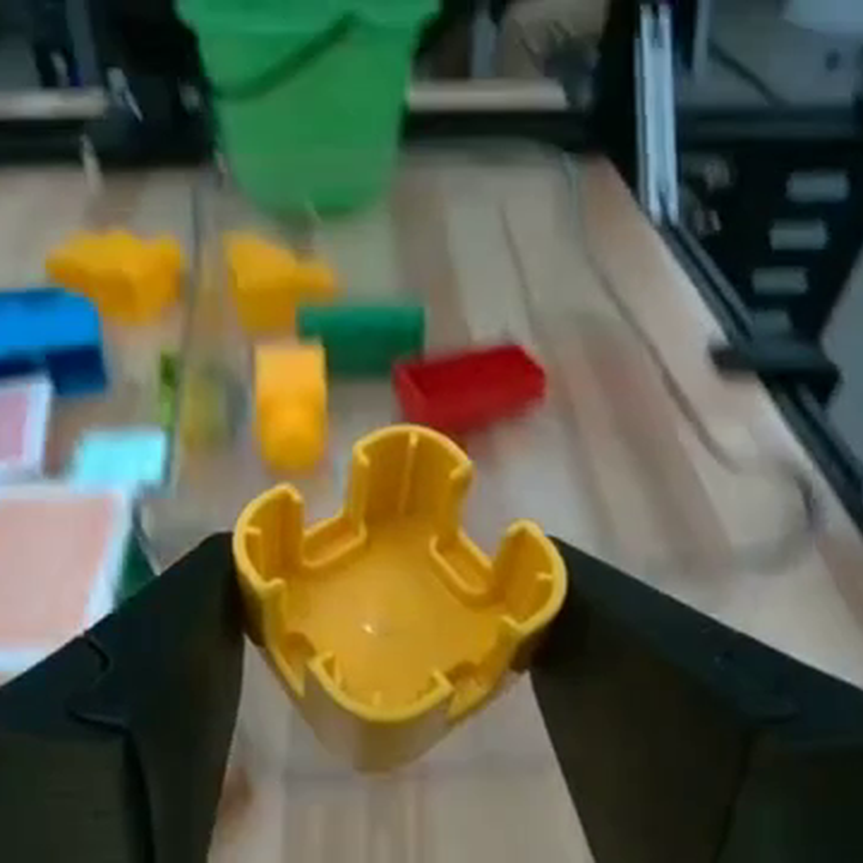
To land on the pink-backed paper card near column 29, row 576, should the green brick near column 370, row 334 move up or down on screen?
down

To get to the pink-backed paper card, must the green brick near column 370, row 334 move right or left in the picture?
left

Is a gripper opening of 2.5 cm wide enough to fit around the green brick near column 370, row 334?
Nope.

